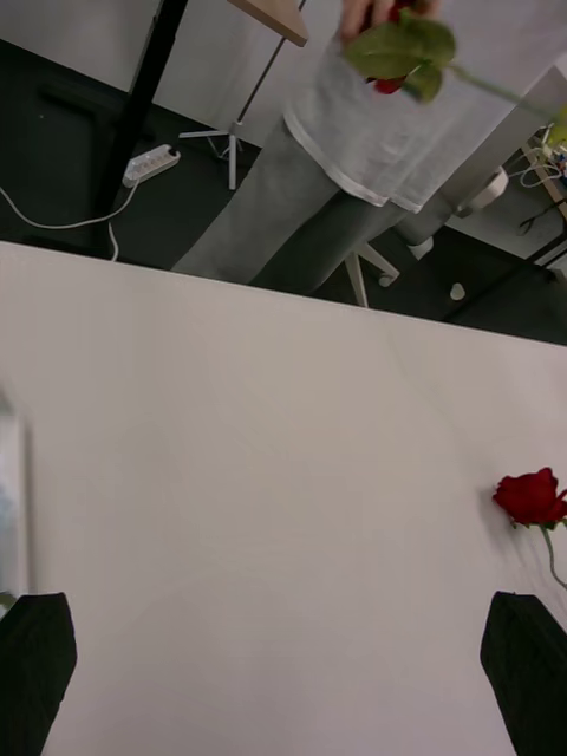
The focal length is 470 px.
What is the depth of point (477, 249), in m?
3.006
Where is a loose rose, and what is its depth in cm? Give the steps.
Position in the image: (533, 499)
Edge pixels: (529, 474), (529, 525)
Span in the image = 525 - 474 = 51 px
Real span: about 6.3 cm
Distance from the camera = focal length * real span / span in the image = 470 * 6.3 / 51 = 58.1 cm
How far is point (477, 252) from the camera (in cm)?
298.4
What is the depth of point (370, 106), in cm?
75.1
